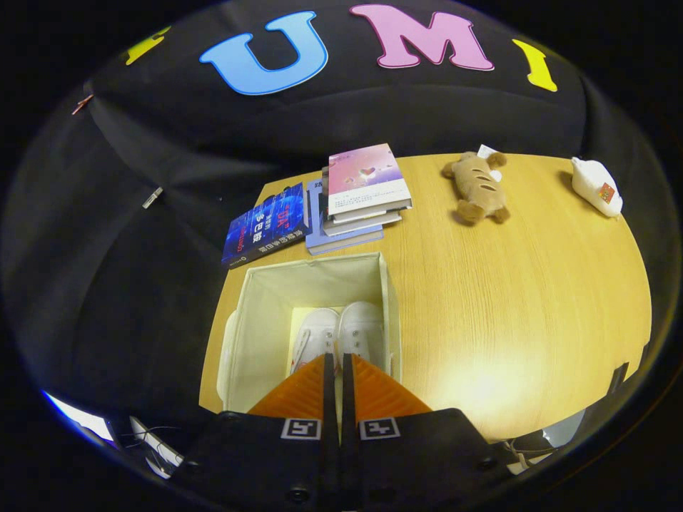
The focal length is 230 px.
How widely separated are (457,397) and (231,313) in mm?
496

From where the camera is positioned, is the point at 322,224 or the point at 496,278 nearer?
the point at 496,278

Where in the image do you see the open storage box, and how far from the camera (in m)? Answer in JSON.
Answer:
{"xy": [257, 314], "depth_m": 0.310}

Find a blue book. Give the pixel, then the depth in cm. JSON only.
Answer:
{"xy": [265, 227], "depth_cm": 52.7}

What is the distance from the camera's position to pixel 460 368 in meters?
0.292

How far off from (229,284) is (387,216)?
0.418 m

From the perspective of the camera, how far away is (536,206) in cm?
39.6

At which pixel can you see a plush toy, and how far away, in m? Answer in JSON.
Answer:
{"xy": [476, 187], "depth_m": 0.407}

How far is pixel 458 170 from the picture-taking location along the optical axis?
0.464 meters

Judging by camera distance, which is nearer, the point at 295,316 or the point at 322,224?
the point at 295,316

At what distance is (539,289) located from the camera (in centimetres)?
30.6

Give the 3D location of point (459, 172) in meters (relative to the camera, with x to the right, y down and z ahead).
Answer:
(0.269, -0.223, 0.456)

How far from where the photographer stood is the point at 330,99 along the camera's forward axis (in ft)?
1.628

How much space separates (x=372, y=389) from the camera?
0.316ft

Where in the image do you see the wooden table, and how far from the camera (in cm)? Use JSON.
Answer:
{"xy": [521, 299], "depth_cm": 31.4}

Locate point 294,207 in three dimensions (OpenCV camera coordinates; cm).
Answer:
(-10.7, -12.7, 51.7)

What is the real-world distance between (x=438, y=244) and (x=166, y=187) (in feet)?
3.205

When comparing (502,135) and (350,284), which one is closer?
(350,284)

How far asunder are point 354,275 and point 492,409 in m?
0.335

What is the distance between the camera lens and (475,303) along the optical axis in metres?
0.345

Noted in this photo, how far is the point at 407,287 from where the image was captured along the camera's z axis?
0.406 m
